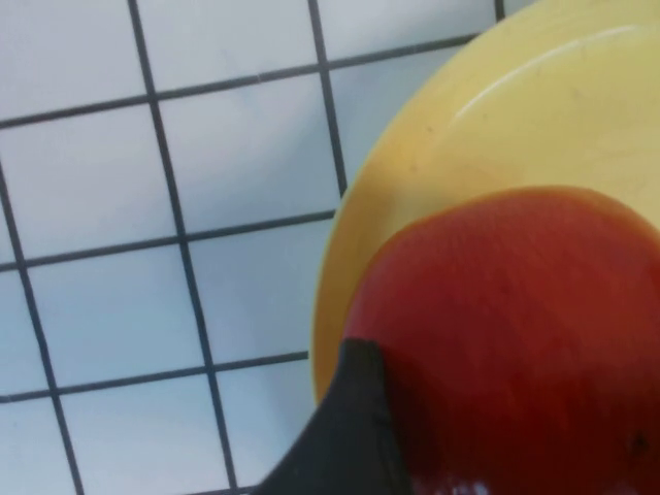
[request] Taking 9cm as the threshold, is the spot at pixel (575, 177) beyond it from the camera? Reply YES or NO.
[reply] YES.
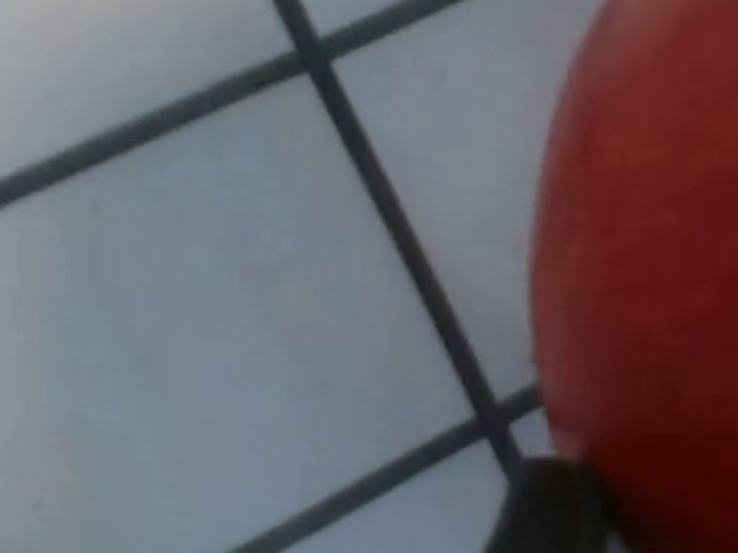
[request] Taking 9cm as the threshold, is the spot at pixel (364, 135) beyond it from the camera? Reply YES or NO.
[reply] YES.
